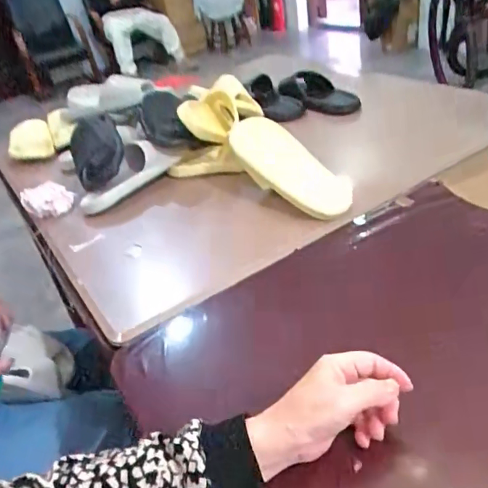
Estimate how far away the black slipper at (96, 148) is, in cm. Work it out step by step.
Edges: (95, 114), (95, 191)
Physical span parallel to the image plane ≈ 15.3 cm
Span in the image = 191 - 114 = 77 px
Focal length ≈ 490 px
Distance from the camera = focal length × physical span / span in the image = 490 × 15.3 / 77 = 97.4 cm
